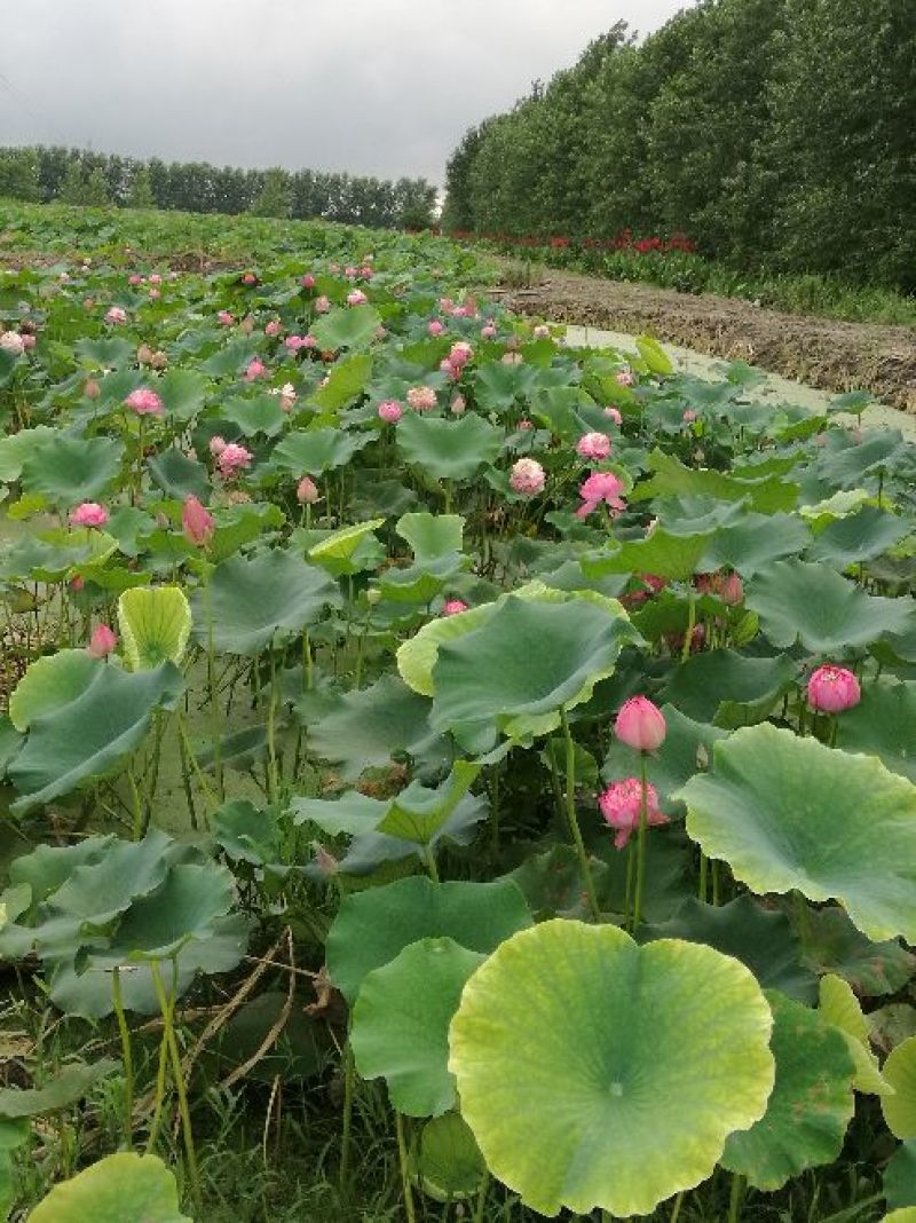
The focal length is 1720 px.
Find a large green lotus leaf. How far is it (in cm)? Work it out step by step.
Pixel: (524, 669)
Edges: (432, 718), (625, 617)
Size in the image = √((625 − 432)² + (718 − 617)²) = 218 px
Real size ≈ 44.7 cm
Depth = focal length × real size ÷ size in the image = 1720 × 44.7 ÷ 218 = 352.7 cm
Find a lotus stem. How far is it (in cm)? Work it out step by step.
Pixel: (575, 819)
Edges: (560, 705), (594, 918)
Size in the image = √((594 − 560)² + (918 − 705)²) = 216 px
Real size ≈ 42.3 cm
Depth = focal length × real size ÷ size in the image = 1720 × 42.3 ÷ 216 = 336.8 cm
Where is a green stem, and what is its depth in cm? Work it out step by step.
Pixel: (179, 1080)
Edges: (157, 960), (198, 1209)
Size in the image = √((198 − 157)² + (1209 − 960)²) = 252 px
Real size ≈ 48.6 cm
Depth = focal length × real size ÷ size in the image = 1720 × 48.6 ÷ 252 = 331.7 cm
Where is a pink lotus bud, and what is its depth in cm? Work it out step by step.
Pixel: (629, 809)
Edges: (614, 846), (641, 781)
Size in the image = √((641 − 614)² + (846 − 781)²) = 70 px
Real size ≈ 13.8 cm
Depth = focal length × real size ÷ size in the image = 1720 × 13.8 ÷ 70 = 339.1 cm
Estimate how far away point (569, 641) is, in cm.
353.2
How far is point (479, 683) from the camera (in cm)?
353.0
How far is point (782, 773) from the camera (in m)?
3.26
